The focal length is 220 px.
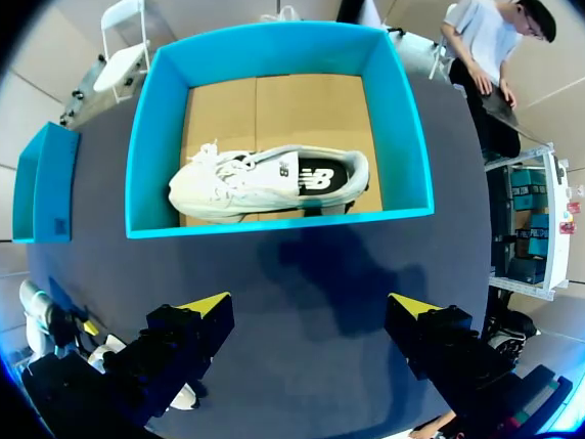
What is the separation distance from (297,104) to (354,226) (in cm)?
24.0

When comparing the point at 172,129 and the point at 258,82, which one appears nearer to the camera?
the point at 172,129

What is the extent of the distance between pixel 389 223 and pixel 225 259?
0.288m

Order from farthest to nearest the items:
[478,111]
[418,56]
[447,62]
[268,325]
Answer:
[418,56]
[447,62]
[478,111]
[268,325]

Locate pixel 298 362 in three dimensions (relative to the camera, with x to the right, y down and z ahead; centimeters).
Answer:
(0.5, 27.0, 34.2)

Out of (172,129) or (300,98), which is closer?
(172,129)

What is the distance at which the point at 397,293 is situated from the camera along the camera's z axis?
348 millimetres

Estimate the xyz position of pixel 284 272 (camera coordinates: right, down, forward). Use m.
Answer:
(-0.013, 0.087, 0.347)

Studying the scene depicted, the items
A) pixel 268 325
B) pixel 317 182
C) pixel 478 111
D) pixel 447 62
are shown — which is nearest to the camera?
pixel 317 182

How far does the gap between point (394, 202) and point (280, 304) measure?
249mm

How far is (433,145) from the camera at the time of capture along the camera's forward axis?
1.177ft

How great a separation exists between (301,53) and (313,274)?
0.383 m

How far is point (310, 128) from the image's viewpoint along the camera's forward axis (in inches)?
13.83

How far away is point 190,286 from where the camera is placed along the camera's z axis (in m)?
0.345

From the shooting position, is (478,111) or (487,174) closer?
(478,111)

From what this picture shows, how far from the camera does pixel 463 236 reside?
353mm

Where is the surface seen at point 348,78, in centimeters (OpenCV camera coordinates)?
(10.6, -28.3, 35.3)

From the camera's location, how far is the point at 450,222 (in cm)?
35.3

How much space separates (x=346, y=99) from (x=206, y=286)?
0.424m

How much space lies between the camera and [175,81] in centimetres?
28.9

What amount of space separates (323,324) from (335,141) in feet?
1.055

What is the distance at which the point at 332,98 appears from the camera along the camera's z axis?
352mm

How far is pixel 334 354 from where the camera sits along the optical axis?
13.52 inches
